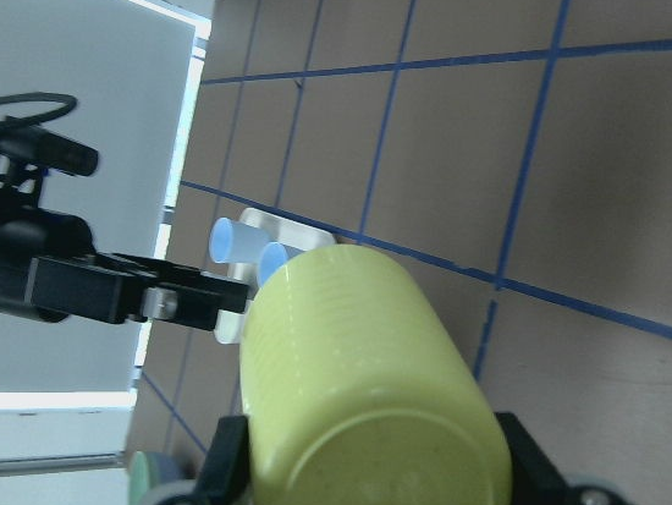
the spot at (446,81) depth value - 69.3 centimeters
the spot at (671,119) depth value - 48.0 centimeters
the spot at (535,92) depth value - 59.0 centimeters
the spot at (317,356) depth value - 12.9 centimeters
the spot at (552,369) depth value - 54.0 centimeters
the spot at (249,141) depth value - 109.3 centimeters
